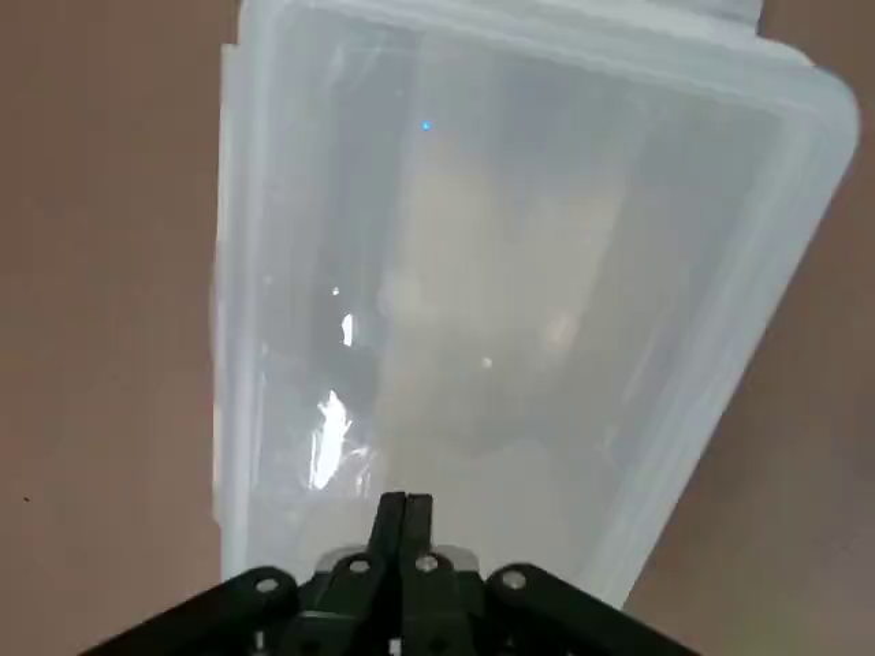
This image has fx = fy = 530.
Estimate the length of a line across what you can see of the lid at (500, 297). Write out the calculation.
True size ≈ 28.7 cm
Edges: (216, 276), (768, 317)
Apparent size = sqrt((768 - 216)^2 + (317 - 276)^2) = 554 px
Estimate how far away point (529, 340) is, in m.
0.267
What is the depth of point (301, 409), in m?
0.288
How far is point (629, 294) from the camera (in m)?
0.260
